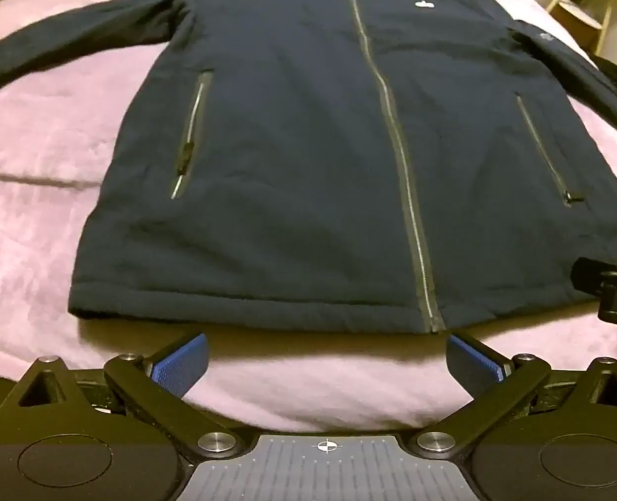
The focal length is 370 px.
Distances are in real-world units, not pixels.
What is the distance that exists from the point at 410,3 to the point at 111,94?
0.453 m

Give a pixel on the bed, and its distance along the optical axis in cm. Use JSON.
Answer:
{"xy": [17, 194], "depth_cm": 27.4}

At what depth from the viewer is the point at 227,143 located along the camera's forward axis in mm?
290

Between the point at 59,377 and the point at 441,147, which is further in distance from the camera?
the point at 441,147

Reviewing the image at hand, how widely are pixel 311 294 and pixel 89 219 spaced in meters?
0.174

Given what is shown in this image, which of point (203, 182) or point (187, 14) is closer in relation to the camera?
point (203, 182)

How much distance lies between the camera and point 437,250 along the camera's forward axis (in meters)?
0.269

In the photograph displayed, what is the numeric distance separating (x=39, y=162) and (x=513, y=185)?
0.456 m

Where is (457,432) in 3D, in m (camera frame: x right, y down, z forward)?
(0.029, 0.036, 0.062)

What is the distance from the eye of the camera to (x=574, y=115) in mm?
368

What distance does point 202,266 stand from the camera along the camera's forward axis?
9.31 inches

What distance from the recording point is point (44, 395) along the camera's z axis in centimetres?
7.5

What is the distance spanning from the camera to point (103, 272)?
224 millimetres

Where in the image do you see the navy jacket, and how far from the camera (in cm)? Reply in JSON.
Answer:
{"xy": [324, 140], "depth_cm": 30.3}

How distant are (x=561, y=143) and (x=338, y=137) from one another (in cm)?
26.5

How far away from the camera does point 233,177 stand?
10.71 inches

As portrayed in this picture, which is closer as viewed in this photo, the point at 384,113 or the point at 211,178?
the point at 211,178

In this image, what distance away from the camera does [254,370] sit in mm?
233

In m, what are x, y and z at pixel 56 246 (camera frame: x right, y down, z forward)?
(-0.213, -0.002, 0.261)
